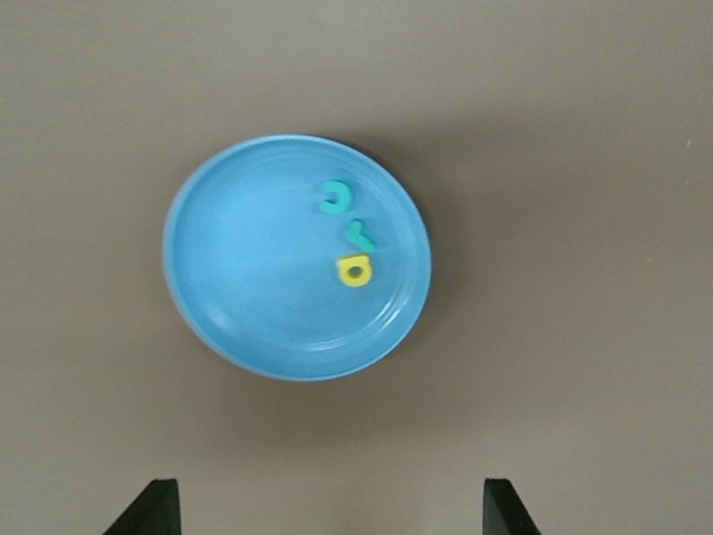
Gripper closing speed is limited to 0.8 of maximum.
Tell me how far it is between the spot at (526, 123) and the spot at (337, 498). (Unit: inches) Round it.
15 inches
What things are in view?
A plate, three small letter-like pieces, gripper fingers
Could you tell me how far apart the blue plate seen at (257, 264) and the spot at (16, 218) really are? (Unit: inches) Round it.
7 inches
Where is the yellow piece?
The yellow piece is on the blue plate.
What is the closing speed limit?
0.8 of maximum
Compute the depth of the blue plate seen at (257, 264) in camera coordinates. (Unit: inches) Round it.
16 inches
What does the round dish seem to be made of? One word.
Plastic
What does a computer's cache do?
It keeps often-used data close at hand so it can be reached faster.
